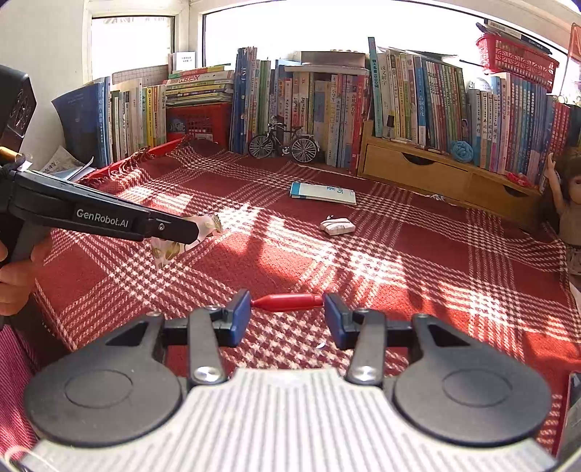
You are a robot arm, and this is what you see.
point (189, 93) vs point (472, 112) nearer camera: point (472, 112)
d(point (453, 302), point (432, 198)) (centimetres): 29
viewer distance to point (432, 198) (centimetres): 49
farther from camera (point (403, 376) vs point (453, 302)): point (453, 302)
